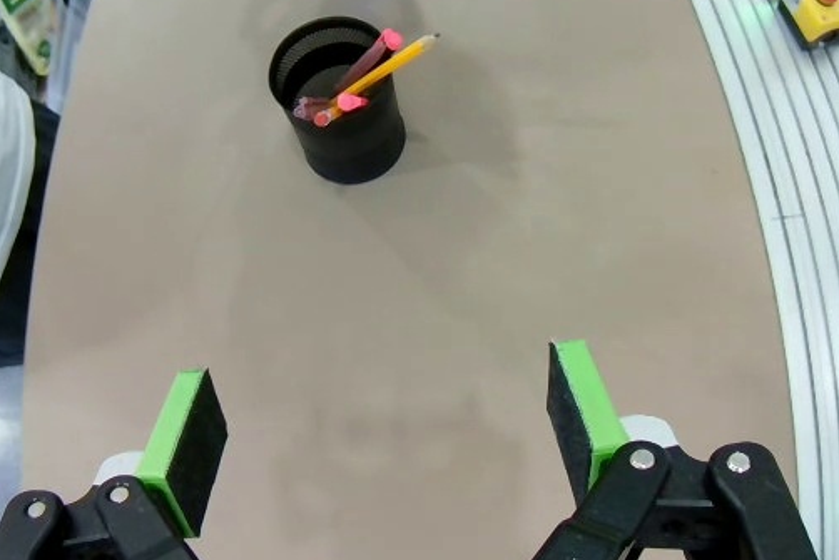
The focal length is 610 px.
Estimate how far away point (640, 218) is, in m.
0.422
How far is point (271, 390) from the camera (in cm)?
41.3
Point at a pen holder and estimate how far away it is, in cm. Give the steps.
Location: (358, 147)
Endpoints: (313, 22), (360, 183)
Apparent size = √((360 - 313)² + (183 - 22)²) = 168 px
Actual size ≈ 12.4 cm
Depth = focal length · actual size / apparent size = 610 · 12.4 / 168 = 45.0 cm
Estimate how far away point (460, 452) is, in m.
0.381
